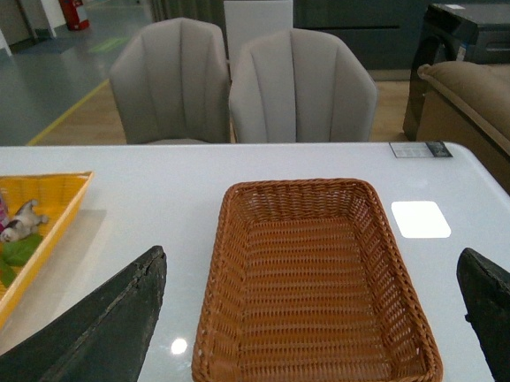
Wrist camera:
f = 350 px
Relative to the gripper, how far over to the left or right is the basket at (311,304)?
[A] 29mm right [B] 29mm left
A
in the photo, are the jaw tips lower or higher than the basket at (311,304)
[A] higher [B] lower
A
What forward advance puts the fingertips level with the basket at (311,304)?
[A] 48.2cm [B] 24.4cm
B
